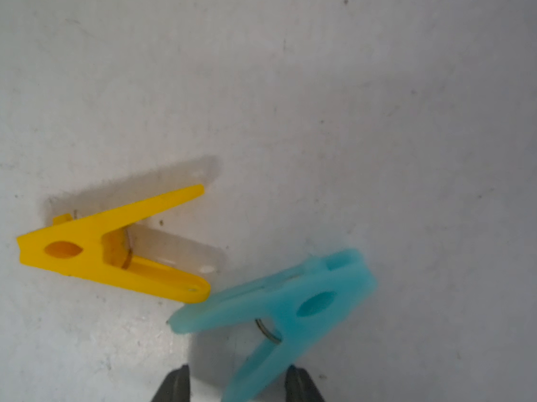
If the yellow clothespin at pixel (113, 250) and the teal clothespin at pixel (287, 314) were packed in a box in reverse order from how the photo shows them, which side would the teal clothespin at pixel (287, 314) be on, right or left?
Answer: left
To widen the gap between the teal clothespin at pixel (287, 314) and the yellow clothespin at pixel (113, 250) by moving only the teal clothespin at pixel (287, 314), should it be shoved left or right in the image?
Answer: right
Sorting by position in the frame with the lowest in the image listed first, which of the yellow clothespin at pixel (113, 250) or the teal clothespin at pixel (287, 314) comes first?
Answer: the teal clothespin
